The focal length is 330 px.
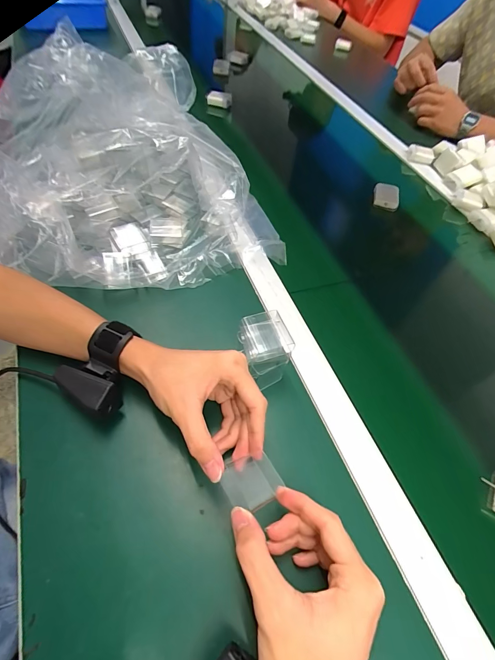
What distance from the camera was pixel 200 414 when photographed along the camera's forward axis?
10.96 inches

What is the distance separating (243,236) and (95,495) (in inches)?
15.89

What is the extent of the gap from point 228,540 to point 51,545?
149 mm

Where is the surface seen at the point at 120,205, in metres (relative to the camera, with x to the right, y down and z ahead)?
(-0.197, -0.192, 0.513)

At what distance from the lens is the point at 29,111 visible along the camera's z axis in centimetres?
55.2

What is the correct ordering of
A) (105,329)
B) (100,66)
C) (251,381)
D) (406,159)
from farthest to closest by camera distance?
1. (406,159)
2. (100,66)
3. (105,329)
4. (251,381)

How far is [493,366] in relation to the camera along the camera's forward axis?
1.604m

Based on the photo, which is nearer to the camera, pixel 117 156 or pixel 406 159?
pixel 117 156

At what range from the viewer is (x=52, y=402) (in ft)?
1.143

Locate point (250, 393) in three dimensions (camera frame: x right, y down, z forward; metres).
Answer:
(0.002, 0.057, 0.295)

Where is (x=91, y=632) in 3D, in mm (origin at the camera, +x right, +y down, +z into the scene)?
(-118, 229, 242)

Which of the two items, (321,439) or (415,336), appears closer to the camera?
(321,439)

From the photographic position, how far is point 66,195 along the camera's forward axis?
1.462ft

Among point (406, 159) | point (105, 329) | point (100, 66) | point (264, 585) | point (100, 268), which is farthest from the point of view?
point (406, 159)

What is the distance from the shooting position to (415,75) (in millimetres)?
788

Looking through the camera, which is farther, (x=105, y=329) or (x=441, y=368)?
(x=441, y=368)

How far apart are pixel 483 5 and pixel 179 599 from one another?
1.283m

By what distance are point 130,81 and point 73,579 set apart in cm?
68.4

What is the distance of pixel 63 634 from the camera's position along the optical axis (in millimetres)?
240

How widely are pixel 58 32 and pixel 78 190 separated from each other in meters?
0.248

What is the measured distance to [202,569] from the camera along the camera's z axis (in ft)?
0.883

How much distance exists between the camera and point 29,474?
302 millimetres

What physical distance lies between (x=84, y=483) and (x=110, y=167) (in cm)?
43.9
